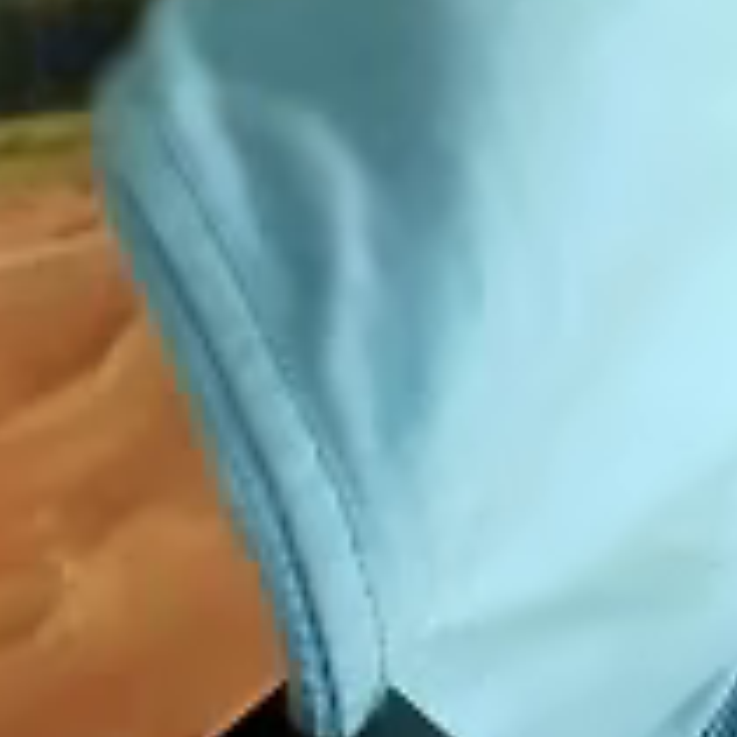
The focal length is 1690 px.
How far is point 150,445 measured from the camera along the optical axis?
0.841 ft

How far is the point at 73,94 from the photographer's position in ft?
0.753

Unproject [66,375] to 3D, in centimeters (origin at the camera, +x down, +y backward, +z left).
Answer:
(0.1, -24.1, 4.3)

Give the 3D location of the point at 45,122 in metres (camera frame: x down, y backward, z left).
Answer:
(-0.033, -0.227, 0.043)

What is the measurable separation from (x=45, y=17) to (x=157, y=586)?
9.1 centimetres

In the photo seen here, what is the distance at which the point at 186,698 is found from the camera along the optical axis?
0.276 meters

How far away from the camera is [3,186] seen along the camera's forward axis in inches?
8.84

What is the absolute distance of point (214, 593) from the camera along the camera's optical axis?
275 mm

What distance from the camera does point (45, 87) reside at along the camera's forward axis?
22.6cm

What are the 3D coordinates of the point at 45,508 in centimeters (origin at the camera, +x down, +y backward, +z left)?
(2.0, -24.4, 4.7)

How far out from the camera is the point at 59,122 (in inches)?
9.00

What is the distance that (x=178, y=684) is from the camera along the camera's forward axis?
0.273 metres

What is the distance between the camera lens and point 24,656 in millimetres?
248
